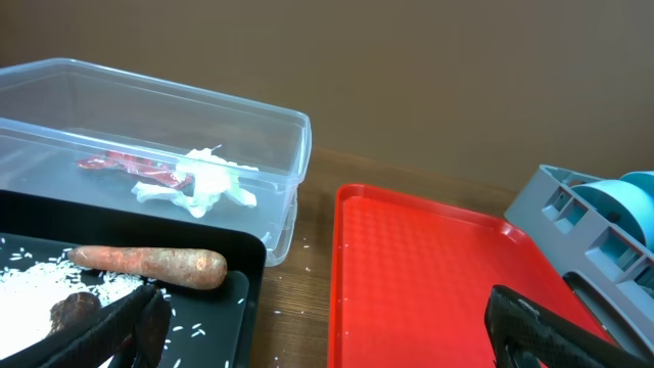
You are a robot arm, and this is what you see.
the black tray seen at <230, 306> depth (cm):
28.4
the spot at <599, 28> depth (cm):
52.3
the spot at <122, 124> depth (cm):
43.5
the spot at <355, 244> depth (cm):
39.6
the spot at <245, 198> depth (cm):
30.2
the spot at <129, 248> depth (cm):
28.2
